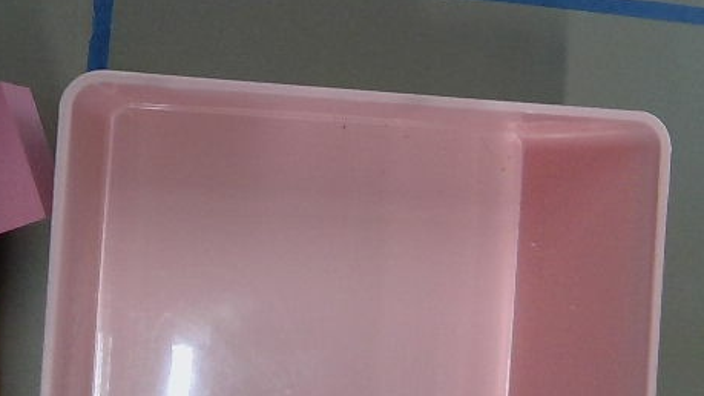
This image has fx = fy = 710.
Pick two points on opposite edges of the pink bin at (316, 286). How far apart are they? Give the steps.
True size ≈ 25.0 cm
Edge pixels: (50, 276), (659, 314)
Apparent size = sqrt((659 - 50)^2 + (314 - 276)^2) = 610 px
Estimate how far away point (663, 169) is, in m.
0.30
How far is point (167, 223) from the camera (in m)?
0.36
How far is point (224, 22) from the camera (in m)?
0.37
